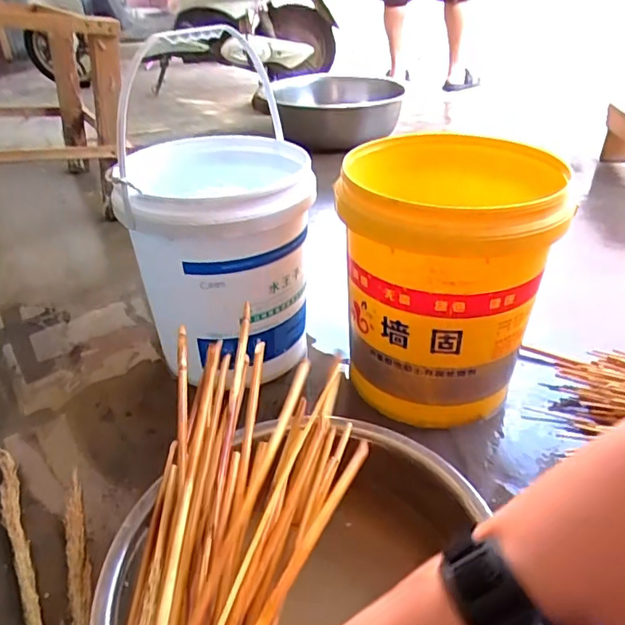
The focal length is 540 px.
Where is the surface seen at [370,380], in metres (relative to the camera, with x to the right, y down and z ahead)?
(0.088, 0.102, 0.806)

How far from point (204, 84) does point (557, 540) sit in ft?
8.49

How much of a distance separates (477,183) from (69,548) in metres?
0.81

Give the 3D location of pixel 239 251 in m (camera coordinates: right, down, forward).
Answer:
(-0.100, -0.083, 0.740)

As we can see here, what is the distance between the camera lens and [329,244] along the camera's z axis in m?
1.51

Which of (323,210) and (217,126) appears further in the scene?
(217,126)

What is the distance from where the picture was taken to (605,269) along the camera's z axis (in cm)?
124.2

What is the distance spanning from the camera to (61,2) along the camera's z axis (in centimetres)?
239.8

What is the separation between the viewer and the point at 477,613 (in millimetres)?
269

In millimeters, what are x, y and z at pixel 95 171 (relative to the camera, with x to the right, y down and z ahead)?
(-666, -433, 1648)

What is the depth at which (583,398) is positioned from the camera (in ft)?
2.71

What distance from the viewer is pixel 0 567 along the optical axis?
0.64 metres

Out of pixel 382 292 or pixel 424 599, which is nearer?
pixel 424 599

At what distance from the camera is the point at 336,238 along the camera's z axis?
59.11 inches

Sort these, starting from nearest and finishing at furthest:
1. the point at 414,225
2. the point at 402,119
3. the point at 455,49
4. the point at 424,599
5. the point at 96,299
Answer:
the point at 424,599, the point at 414,225, the point at 96,299, the point at 402,119, the point at 455,49

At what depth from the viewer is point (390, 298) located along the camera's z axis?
69.8cm

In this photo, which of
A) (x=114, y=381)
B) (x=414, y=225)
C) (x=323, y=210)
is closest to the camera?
(x=414, y=225)

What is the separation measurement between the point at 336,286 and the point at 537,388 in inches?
32.36

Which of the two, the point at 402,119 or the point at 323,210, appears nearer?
the point at 323,210

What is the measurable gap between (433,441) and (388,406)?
0.08 metres

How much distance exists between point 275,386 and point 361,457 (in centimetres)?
41.2

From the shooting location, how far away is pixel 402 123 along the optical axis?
2008 mm

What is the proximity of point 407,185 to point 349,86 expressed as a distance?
1.36 metres
